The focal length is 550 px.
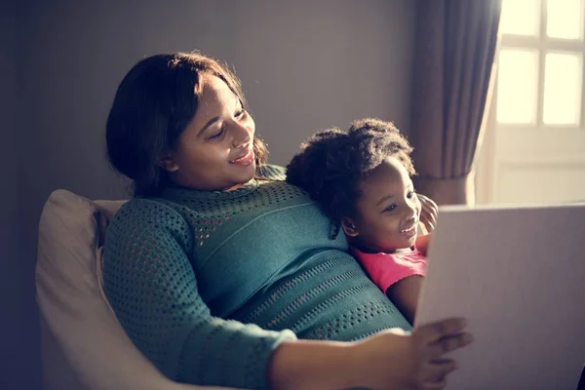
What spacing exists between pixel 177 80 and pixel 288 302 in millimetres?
529

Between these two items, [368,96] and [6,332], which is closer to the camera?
[6,332]

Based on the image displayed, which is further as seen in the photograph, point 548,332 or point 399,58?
point 399,58

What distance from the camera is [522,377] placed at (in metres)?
0.85

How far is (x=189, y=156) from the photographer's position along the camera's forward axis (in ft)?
3.99

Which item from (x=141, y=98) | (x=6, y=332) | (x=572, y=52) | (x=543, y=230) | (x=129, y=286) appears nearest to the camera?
(x=543, y=230)

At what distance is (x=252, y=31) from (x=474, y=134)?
0.96m

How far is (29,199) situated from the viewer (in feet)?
5.59

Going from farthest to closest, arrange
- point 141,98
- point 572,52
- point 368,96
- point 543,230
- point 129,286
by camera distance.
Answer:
point 572,52 → point 368,96 → point 141,98 → point 129,286 → point 543,230

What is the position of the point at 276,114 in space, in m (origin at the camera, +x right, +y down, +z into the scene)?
(-0.06, -0.31, 2.13)

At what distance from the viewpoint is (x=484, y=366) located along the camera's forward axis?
2.64ft

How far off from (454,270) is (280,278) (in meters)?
0.47

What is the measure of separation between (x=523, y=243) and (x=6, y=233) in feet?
4.77

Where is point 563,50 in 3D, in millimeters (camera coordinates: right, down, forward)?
(1360, -728, 2752)

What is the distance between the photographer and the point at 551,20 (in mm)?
2744

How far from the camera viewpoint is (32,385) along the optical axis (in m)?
1.76

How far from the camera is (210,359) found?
32.6 inches

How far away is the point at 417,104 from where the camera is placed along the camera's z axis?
230 cm

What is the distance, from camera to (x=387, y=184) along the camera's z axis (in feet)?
4.10

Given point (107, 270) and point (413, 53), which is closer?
point (107, 270)

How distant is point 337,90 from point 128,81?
120 cm

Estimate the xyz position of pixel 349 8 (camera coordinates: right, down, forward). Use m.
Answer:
(0.23, -0.76, 2.24)

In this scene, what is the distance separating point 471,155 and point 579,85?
3.56 ft
